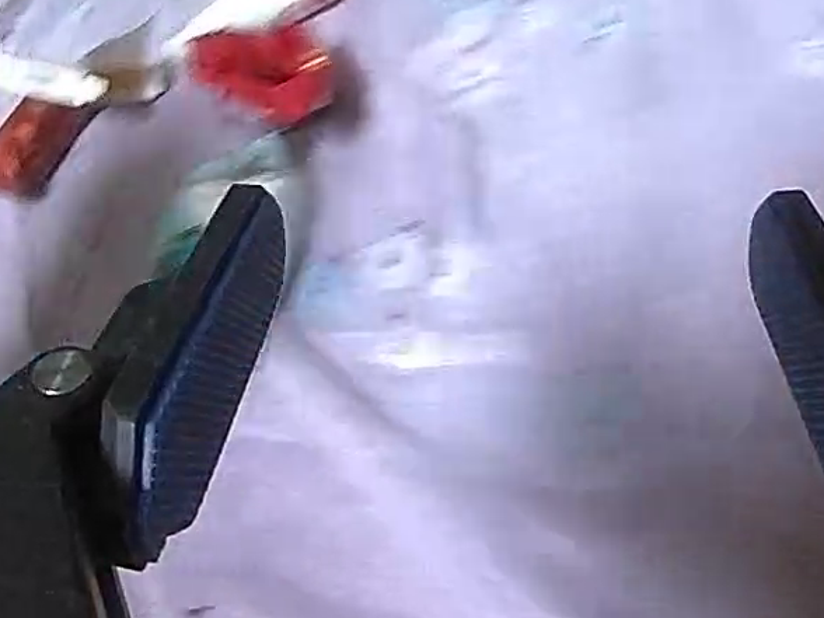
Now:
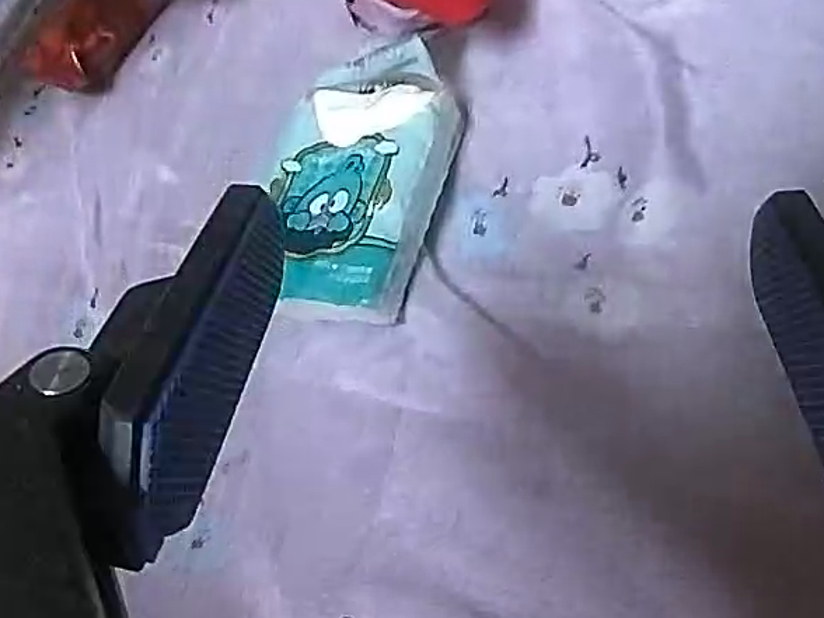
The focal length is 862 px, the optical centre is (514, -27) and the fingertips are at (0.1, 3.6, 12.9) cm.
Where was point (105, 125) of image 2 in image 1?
[40, 226]
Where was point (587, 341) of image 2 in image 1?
[397, 379]
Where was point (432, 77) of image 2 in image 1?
[283, 168]
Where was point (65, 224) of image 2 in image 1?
[6, 314]
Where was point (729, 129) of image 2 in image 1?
[520, 196]
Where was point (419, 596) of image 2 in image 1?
[269, 588]
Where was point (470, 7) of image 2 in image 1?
[304, 108]
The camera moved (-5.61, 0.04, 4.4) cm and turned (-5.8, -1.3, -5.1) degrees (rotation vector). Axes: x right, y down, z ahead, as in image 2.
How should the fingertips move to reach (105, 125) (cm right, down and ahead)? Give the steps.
Match in image 1: (40, 226)
Lens distortion: too large to triangulate
Estimated depth ~ 32.2 cm
Right of the camera ~ -16.8 cm
Down from the camera ~ 6.2 cm
Offset = (right, down, depth) - fingertips = (-16.8, 6.2, 32.2) - (0.1, 3.6, 12.9) = (-16.9, 2.6, 19.3) cm
Would the fingertips close on that exact spot? no
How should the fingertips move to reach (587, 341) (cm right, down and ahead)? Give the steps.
Match in image 1: (397, 379)
Lens distortion: too large to triangulate
Estimated depth ~ 19.8 cm
Right of the camera ~ 1.8 cm
Down from the camera ~ 9.1 cm
Offset = (right, down, depth) - fingertips = (1.8, 9.1, 19.8) - (0.1, 3.6, 12.9) = (1.7, 5.5, 6.9) cm
Would the fingertips close on that exact spot? no
